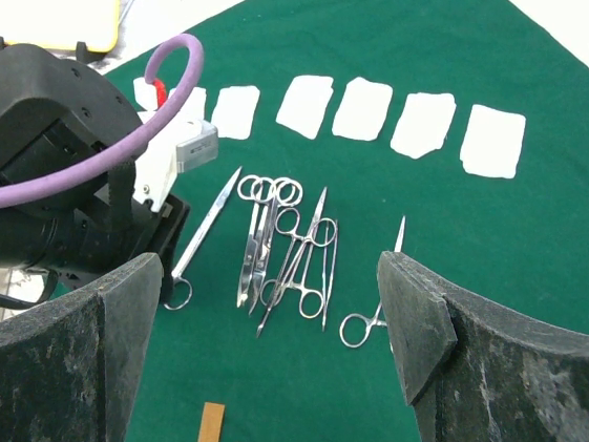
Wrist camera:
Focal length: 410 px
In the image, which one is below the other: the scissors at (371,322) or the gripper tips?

the scissors at (371,322)

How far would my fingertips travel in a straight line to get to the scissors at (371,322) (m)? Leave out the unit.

0.228

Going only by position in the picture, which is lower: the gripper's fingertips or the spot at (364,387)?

the spot at (364,387)

